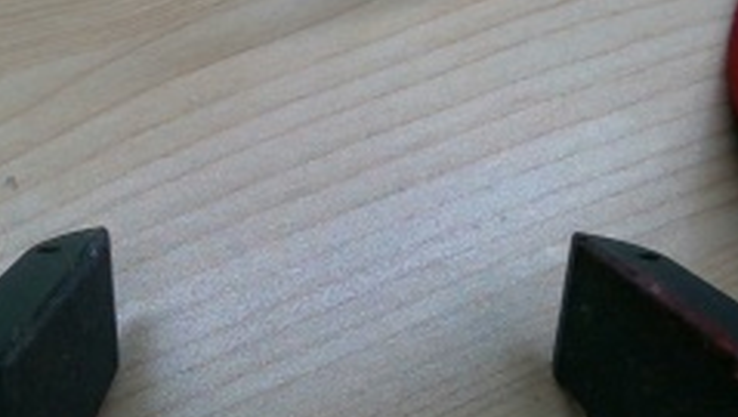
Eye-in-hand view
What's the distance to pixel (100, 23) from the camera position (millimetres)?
Depth: 136 mm.
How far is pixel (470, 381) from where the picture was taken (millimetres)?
Pixel (470, 381) sits about 106 mm away.
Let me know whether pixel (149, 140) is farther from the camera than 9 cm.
yes
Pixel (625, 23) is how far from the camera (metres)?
The depth is 0.153 m.
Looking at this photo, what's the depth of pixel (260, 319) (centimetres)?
Maybe 10.7 cm.
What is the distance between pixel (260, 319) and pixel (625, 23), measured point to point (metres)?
I'd say 0.103 m.
